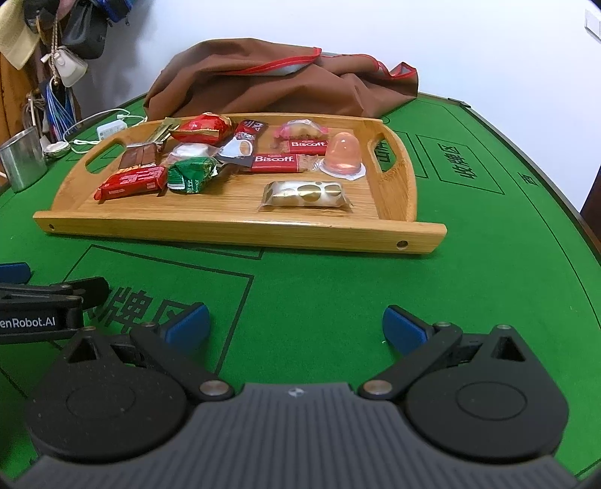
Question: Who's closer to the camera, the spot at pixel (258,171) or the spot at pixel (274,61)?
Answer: The closer one is the spot at pixel (258,171).

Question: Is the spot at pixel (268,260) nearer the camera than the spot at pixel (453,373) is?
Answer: no

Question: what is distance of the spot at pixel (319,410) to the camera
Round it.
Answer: I'd say 5 cm.

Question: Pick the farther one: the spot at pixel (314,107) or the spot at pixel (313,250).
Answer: The spot at pixel (314,107), by depth.

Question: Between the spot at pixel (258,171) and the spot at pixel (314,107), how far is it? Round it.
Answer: Close to 17 cm.

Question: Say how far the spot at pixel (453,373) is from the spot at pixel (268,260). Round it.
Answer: I get 15 cm.

